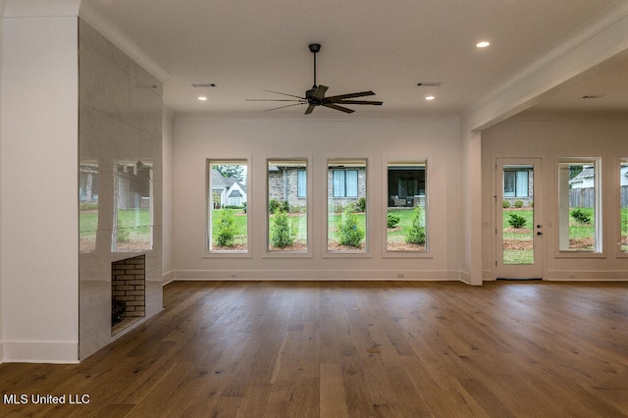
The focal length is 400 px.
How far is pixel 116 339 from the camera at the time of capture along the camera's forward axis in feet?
13.5

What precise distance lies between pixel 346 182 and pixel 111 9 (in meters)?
5.05

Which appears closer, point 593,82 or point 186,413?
point 186,413

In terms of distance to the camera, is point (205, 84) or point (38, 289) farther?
point (205, 84)

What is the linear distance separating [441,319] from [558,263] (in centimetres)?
427

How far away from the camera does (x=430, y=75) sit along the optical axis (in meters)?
5.52

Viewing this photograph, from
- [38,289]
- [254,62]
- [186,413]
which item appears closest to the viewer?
[186,413]

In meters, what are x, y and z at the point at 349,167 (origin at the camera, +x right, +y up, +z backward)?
(0.70, 0.82, -7.89)

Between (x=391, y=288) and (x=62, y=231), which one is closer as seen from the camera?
(x=62, y=231)

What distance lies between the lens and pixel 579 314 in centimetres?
511

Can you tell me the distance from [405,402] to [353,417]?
16.8 inches

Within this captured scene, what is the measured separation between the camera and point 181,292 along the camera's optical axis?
21.4 feet

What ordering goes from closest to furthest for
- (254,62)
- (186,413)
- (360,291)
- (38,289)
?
(186,413) → (38,289) → (254,62) → (360,291)

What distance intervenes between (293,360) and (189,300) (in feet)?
9.61

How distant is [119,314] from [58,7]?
10.5ft

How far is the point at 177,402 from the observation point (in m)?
2.73

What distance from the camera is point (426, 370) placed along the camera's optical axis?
3281 millimetres

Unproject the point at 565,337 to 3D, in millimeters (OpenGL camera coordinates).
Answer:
(2616, -1331, -4191)

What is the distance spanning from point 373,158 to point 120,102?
4.76 meters

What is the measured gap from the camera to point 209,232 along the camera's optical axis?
7844mm

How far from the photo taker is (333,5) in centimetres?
363

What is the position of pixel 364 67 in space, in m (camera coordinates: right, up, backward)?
(0.65, 1.82, -5.19)

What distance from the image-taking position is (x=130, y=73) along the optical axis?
4.53 meters
